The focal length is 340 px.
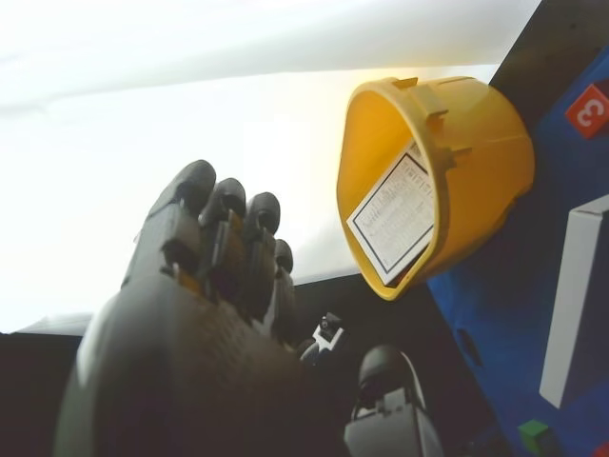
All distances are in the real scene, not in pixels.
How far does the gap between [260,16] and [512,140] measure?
0.22 meters

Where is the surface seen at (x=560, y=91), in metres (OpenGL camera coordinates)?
(0.193, 0.130, -0.244)

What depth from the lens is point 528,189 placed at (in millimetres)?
295

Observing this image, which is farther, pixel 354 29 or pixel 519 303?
pixel 519 303

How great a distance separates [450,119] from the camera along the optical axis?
0.24 meters

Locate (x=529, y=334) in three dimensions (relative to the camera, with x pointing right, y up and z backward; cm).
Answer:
(24.0, -8.3, -35.3)

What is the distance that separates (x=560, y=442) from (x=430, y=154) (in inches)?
14.17

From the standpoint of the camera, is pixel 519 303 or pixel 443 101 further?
pixel 519 303

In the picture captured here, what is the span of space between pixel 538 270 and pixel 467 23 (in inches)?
9.11

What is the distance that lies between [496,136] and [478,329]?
279mm

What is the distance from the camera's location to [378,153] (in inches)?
15.91

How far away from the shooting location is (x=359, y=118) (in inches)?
13.79

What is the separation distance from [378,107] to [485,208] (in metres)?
0.15

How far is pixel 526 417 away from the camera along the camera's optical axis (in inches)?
15.39

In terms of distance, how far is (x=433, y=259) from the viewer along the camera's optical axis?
28.6 cm

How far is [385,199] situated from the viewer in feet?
1.30

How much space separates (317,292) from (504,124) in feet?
1.38

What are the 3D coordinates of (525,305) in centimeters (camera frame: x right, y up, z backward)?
(23.1, -4.9, -34.7)

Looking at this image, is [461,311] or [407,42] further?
[461,311]

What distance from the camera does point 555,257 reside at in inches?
11.60

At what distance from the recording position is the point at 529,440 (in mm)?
371
